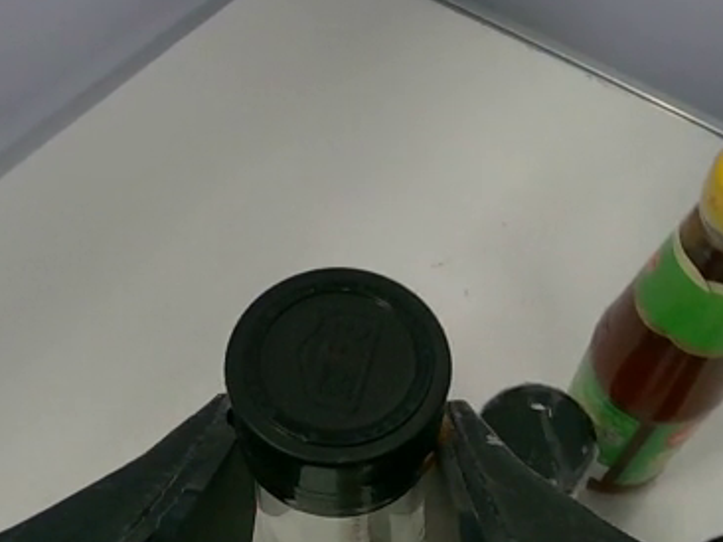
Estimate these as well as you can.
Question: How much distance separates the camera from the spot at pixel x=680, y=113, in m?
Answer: 0.477 meters

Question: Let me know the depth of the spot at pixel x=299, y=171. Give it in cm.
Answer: 45.5 centimeters

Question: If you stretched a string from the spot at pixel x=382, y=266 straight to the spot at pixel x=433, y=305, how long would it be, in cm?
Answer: 3.6 centimeters

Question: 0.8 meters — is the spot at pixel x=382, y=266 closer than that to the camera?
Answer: Yes

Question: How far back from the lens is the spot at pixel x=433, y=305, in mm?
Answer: 401 millimeters

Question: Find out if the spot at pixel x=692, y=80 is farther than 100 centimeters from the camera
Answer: No

